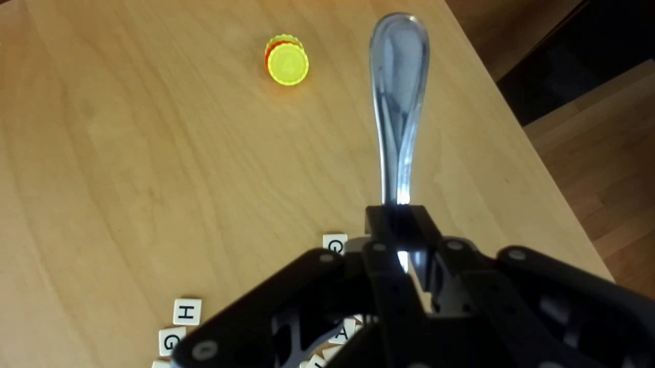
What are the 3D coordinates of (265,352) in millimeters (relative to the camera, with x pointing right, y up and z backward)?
(-15, -38, -85)

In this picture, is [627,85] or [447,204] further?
[627,85]

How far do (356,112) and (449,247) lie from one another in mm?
199

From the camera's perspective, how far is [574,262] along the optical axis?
0.294 meters

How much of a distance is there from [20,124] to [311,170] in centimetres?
23.6

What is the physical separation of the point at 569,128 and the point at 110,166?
3.882 feet

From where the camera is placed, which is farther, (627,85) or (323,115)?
(627,85)

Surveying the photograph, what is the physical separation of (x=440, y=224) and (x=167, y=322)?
0.222m

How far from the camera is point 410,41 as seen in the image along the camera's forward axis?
0.148 meters

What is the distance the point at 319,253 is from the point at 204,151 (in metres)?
0.210

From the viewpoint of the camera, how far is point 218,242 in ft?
0.958

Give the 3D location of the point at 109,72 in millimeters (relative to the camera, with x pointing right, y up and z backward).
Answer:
(-181, 94, -309)

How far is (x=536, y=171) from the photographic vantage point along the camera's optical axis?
304 millimetres

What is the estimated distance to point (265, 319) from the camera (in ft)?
0.304

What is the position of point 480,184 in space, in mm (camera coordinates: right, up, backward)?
(121, 2, -302)

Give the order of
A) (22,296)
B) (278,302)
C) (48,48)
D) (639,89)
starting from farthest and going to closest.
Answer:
(639,89) → (48,48) → (22,296) → (278,302)

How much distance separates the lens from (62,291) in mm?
284

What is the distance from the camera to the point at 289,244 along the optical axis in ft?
0.962

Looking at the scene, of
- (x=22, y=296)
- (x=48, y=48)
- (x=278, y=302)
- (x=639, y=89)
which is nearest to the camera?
(x=278, y=302)

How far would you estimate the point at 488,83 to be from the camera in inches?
12.32

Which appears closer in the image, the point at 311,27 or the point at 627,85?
the point at 311,27

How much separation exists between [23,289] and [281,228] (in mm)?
198

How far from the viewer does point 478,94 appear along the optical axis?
12.28 inches
